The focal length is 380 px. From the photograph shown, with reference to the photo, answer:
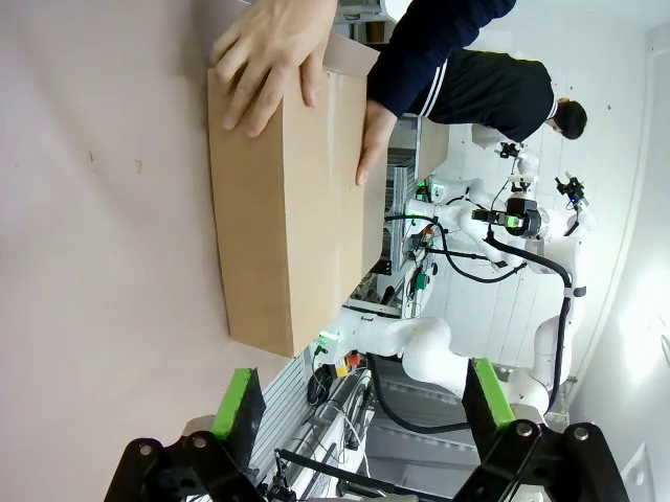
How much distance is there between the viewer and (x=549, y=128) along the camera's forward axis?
106.04 inches

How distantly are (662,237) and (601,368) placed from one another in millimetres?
1454

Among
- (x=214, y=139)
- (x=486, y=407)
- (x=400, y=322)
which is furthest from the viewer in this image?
(x=400, y=322)

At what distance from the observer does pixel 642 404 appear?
2027 millimetres

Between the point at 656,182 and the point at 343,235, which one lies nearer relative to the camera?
the point at 343,235

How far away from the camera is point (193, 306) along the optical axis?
428 mm

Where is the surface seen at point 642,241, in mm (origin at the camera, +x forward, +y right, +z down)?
(2426, 2558, -129)

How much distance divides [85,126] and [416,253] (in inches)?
84.69

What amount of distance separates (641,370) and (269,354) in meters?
2.998

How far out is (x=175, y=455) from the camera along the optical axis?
95 mm

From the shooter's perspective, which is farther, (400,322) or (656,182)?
(656,182)

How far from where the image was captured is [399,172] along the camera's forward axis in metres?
1.876

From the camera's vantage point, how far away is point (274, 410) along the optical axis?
92.9 cm

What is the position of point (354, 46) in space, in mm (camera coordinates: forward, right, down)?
(716, 41, -442)

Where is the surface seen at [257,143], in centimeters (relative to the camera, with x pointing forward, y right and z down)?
(37.8, -8.1, -11.7)

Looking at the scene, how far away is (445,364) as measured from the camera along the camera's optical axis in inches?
36.80

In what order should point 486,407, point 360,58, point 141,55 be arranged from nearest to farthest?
point 486,407 < point 141,55 < point 360,58

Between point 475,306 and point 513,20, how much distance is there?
267.9 cm

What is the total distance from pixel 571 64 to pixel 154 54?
3248mm

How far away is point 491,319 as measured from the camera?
139.26 inches

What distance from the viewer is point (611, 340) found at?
277.3 centimetres

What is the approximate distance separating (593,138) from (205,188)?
3.258 meters

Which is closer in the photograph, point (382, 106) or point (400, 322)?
point (382, 106)
